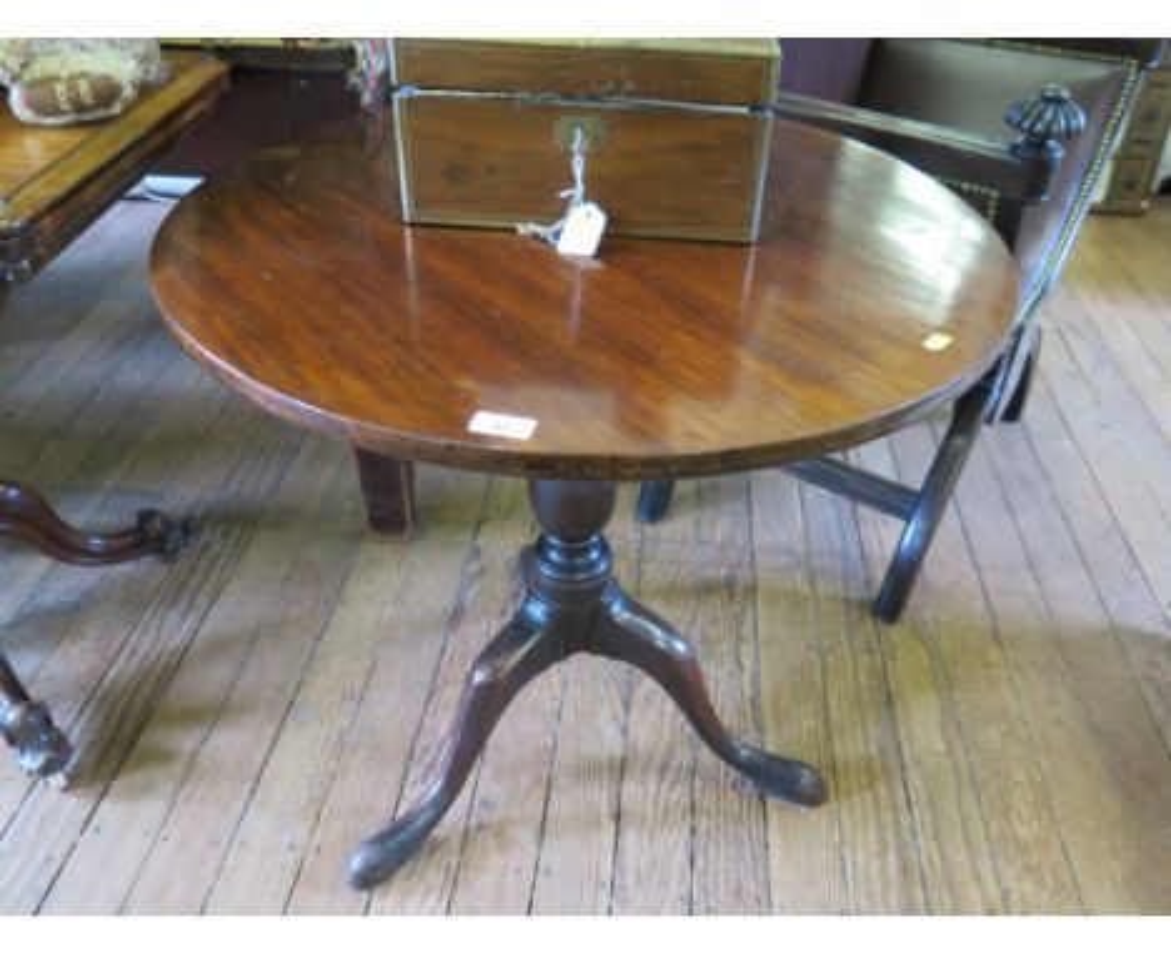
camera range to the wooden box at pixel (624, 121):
56.8 inches
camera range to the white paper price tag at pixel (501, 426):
48.3 inches
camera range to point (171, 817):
70.7 inches
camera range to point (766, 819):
71.6 inches
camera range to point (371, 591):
84.8 inches
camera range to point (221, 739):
74.9 inches
